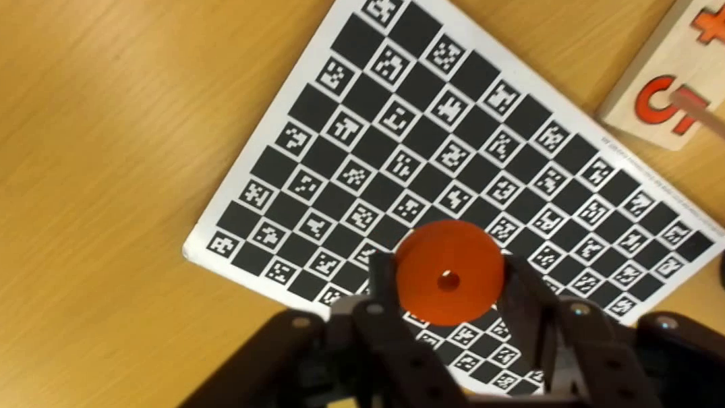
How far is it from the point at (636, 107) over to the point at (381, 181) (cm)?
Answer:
14.1cm or so.
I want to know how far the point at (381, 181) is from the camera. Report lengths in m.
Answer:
I'd say 0.282m.
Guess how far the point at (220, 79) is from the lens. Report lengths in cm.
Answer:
That's 25.9cm.
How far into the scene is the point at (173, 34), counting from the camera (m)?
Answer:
Roughly 0.246m from the viewpoint.
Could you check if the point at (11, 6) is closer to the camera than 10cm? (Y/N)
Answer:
N.
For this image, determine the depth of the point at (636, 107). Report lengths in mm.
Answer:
267mm.
